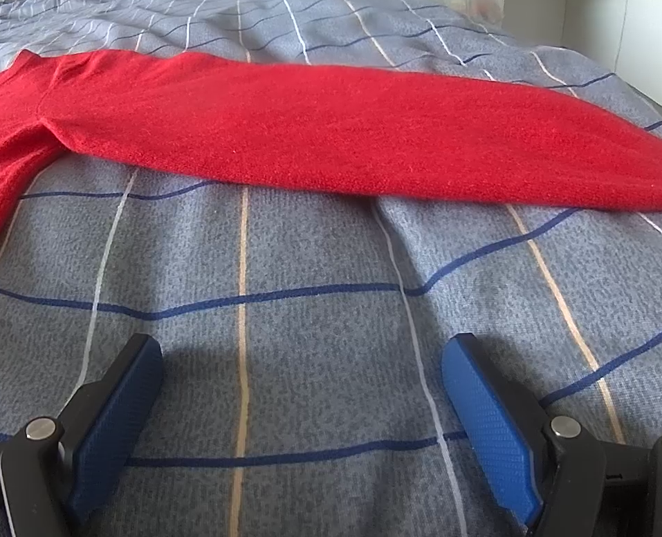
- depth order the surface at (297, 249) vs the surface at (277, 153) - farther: surface at (277, 153)
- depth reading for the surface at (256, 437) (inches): 3.3
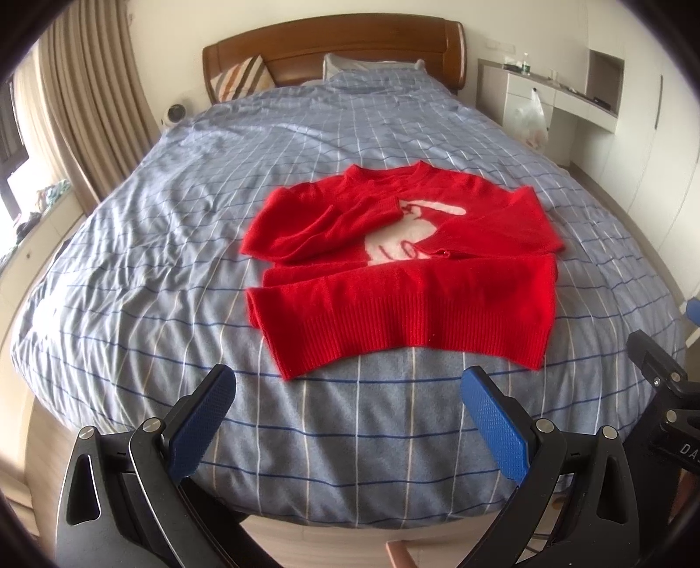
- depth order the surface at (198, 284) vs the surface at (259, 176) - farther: surface at (259, 176)
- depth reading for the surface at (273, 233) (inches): 12.8
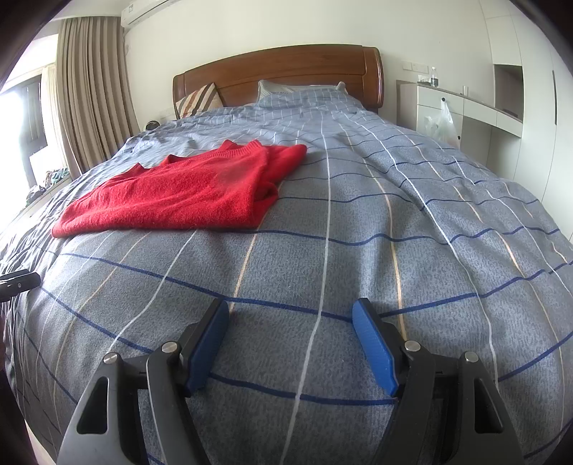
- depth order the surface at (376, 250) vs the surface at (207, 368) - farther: surface at (376, 250)
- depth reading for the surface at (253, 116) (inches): 37.7
